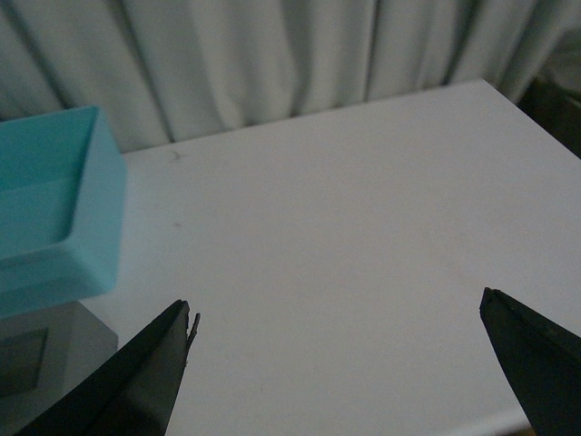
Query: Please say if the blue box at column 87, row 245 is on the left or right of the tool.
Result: left
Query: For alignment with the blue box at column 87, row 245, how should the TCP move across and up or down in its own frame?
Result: 20.9 cm left and 12.7 cm down
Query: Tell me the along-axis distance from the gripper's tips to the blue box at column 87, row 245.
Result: 21.8 cm
